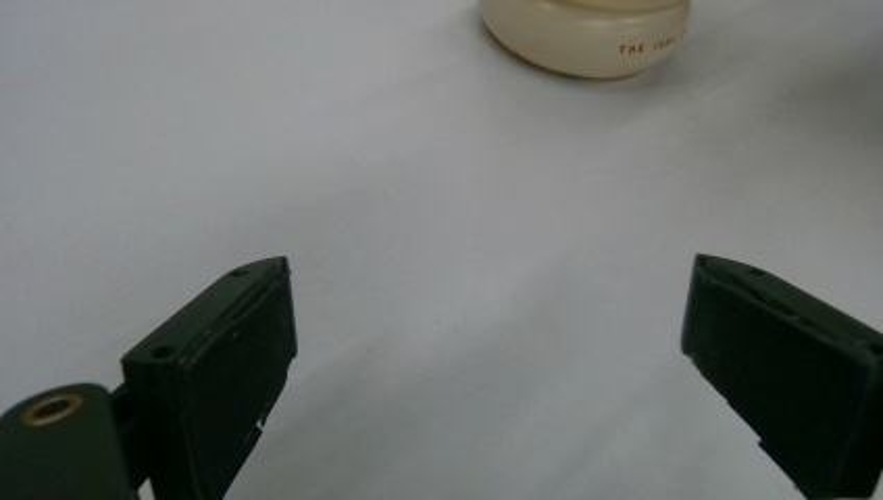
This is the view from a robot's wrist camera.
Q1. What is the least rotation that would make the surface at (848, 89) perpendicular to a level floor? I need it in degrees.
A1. roughly 90 degrees

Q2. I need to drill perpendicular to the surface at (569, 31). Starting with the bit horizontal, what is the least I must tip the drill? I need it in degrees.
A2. roughly 10 degrees

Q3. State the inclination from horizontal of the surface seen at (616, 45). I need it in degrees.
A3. roughly 82 degrees

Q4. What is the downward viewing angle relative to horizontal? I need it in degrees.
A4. roughly 55 degrees

